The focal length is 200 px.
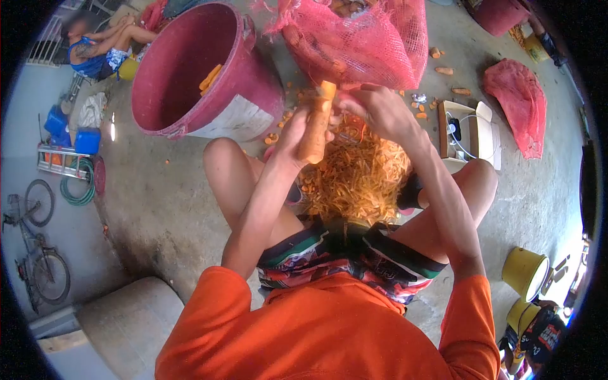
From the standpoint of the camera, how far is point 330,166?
0.79m

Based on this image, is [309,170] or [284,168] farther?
[309,170]

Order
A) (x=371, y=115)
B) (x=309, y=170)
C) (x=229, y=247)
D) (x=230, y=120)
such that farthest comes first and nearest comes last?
(x=309, y=170) → (x=230, y=120) → (x=229, y=247) → (x=371, y=115)

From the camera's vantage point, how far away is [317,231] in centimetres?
48.6

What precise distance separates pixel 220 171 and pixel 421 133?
15.19 inches

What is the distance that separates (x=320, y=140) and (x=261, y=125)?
0.50 m

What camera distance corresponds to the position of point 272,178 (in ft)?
1.08

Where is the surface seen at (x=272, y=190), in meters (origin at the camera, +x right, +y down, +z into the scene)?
(-0.041, -0.001, 0.336)

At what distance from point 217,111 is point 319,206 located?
1.855 ft

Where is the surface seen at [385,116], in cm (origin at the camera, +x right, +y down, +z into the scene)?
(14.3, -12.0, 27.6)

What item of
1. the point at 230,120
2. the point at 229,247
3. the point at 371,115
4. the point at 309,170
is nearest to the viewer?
the point at 371,115

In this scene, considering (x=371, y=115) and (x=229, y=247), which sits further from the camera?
(x=229, y=247)

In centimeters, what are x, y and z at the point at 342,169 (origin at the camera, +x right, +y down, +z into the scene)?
(18.1, -8.4, 76.1)

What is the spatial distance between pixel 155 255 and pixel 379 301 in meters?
1.47

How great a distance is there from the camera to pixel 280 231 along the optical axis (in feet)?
1.38

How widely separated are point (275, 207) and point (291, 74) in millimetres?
874

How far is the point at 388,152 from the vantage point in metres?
0.65

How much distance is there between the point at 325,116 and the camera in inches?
11.62

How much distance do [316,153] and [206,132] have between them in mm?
397

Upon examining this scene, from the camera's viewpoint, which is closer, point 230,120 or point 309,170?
point 230,120

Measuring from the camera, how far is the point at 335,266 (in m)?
0.41

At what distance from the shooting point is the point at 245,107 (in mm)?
530

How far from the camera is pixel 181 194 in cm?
100.8
